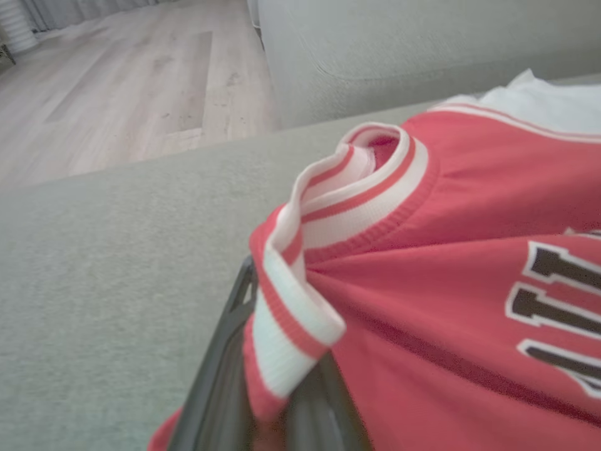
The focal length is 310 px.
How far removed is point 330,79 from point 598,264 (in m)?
0.39

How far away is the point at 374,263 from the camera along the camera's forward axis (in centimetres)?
10.4

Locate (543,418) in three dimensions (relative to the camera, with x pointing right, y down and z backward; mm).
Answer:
(65, 51, -83)

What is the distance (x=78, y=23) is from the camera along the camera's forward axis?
2643 mm

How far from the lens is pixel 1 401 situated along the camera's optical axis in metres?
0.11

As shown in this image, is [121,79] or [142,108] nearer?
[142,108]

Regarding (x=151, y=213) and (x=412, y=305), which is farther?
(x=151, y=213)

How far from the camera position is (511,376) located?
0.286 feet

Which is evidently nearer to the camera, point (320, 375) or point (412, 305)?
point (320, 375)

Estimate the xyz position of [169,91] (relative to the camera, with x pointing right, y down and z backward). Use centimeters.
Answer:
(-55.7, -57.6, -126.8)

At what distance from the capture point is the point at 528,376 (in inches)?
3.41

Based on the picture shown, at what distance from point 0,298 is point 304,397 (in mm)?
187

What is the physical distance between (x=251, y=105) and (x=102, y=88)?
0.86 m

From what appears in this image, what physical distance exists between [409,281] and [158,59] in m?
1.92

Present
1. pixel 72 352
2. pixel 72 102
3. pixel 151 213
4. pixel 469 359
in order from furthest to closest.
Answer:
1. pixel 72 102
2. pixel 151 213
3. pixel 72 352
4. pixel 469 359

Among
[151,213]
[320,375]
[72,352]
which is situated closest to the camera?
[320,375]

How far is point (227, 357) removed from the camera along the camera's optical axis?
0.209 ft

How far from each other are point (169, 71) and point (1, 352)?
5.321 ft

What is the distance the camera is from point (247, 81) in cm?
124.9

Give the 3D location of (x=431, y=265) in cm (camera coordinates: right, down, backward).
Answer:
(4.2, 1.3, -10.3)

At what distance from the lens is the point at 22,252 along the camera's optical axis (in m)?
0.17

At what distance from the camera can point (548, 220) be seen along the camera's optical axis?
0.12 metres

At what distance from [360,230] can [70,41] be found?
3068mm
